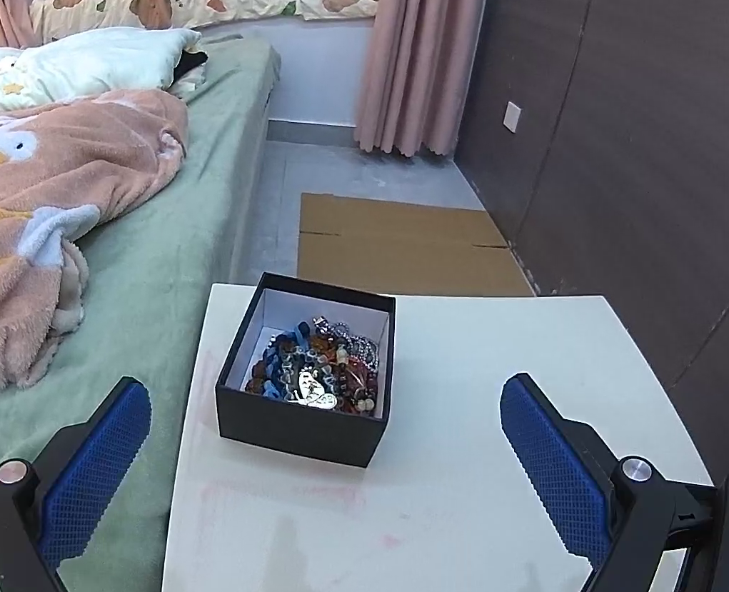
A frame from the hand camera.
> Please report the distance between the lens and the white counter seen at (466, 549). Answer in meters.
about 0.251 m
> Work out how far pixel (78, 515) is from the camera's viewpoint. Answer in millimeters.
about 64 mm
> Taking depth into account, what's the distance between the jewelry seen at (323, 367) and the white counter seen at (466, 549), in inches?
about 6.5 in
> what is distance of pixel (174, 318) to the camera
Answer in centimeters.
about 36.5 cm
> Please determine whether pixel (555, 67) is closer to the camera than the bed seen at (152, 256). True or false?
false
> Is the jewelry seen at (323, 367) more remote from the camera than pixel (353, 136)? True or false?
false
